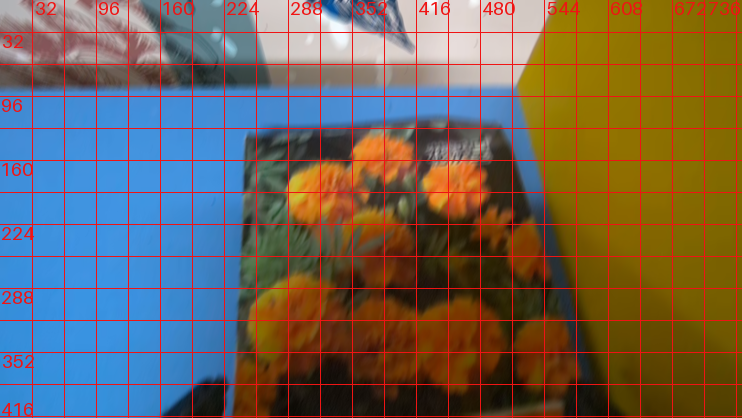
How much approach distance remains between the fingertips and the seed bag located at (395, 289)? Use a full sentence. Measured along the approach axis, the fingertips are short of the seed bag located at (395, 289) by 3.4 cm.
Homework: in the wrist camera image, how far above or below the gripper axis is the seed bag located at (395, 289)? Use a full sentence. The gripper's vertical error to the seed bag located at (395, 289), expressed in its own frame, is 0.6 cm up.
